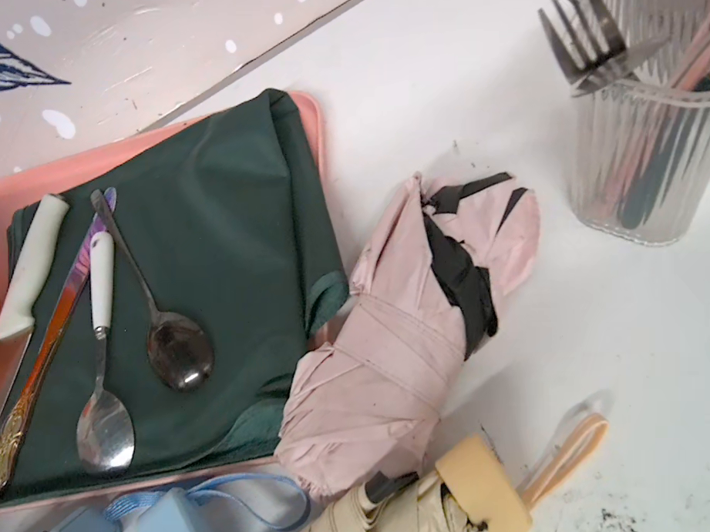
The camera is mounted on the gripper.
The depth of the spot at (81, 494) is 32.4 centimetres.
From the viewpoint of this photo, the spot at (538, 392) is 26.8 centimetres away.
From the spot at (100, 423) to the spot at (564, 125) it is 35.0 centimetres.
Compared with the spot at (100, 423), the spot at (475, 68) is farther from the lens by 5.4 centimetres.
